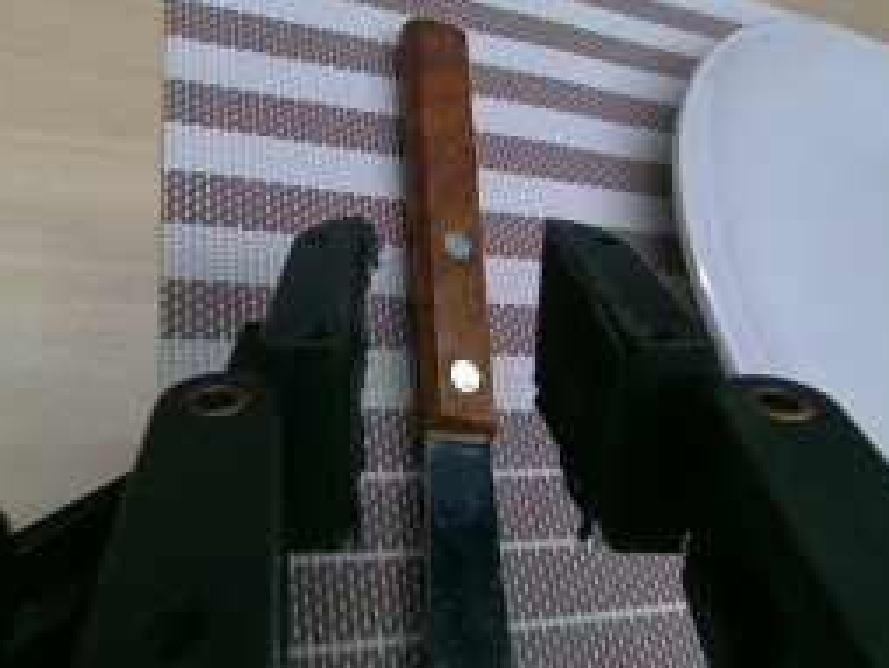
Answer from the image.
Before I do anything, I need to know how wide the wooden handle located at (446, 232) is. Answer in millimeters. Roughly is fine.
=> 14 mm
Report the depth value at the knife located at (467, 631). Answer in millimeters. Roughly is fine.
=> 117 mm
